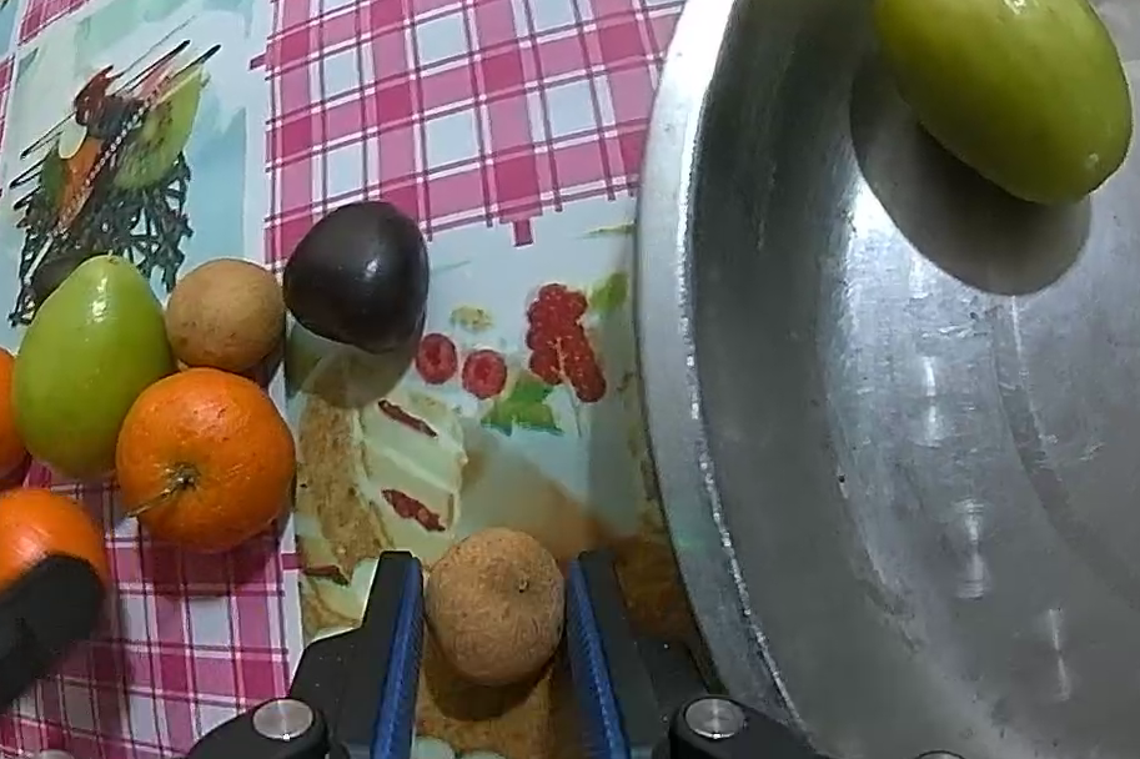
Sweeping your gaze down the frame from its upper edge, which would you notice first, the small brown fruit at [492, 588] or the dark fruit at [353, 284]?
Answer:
the dark fruit
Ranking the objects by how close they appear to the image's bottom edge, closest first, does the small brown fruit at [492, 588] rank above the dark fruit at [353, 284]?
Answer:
yes
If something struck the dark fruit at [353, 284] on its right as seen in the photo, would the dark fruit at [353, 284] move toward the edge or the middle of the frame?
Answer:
the edge
